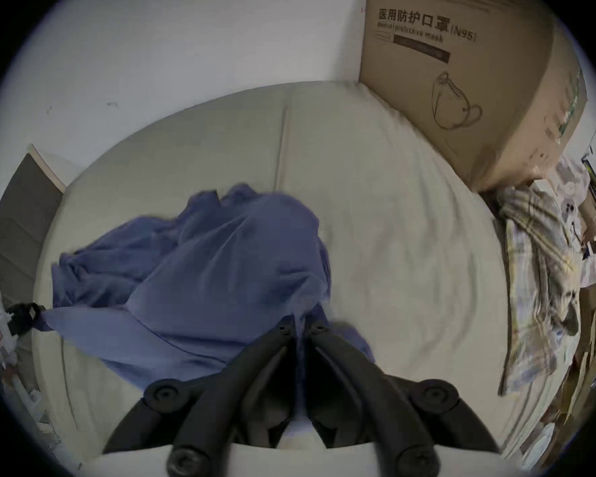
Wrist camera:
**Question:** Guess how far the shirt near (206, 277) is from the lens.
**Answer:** About 0.190 metres.

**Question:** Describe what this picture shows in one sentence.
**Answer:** A black gripper is at a crumpled blue cloth on a pale fabric-covered surface, with a cardboard box and a plaid cloth off to the right.

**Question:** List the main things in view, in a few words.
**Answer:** Blue cloth, cardboard box, plaid cloth, black gripper, pale covered surface

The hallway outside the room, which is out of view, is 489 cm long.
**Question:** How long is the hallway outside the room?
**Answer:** The hallway outside the room is 489 cm long.

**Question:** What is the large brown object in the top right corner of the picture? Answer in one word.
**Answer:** Box

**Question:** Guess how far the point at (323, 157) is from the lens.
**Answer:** About 0.290 metres.

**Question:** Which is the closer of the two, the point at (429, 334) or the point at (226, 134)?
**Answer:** The point at (429, 334).

